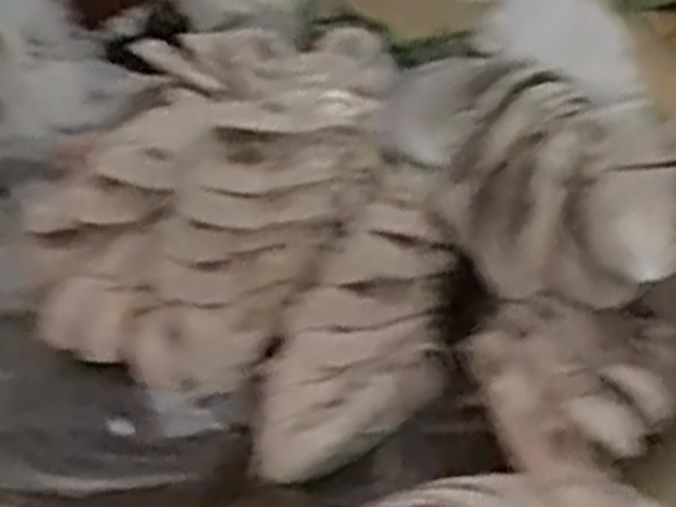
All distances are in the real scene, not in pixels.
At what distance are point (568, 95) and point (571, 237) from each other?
181 mm

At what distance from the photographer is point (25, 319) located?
121.3cm

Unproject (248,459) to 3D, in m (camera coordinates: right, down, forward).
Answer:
(-0.096, 0.222, 1.158)

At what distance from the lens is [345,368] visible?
1187 mm

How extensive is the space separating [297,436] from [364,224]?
0.25 meters

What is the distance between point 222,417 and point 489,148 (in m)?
0.43

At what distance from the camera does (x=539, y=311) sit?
119.4 cm

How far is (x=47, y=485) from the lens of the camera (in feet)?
3.89

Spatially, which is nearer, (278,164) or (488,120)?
(278,164)

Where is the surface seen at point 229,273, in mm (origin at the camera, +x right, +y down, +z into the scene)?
(-118, 22, 1179)

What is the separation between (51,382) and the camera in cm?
117.7

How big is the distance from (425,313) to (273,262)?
0.606 ft

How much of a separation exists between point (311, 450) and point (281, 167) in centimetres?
30.9

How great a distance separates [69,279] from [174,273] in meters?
0.12

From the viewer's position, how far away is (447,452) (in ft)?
3.97

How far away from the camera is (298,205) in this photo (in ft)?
3.90

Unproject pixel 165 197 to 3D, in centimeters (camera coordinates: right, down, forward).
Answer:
(-18.9, -6.1, 118.0)

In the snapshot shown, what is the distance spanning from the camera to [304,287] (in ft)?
3.93

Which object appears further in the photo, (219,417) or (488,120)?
(488,120)

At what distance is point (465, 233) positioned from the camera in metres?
1.22
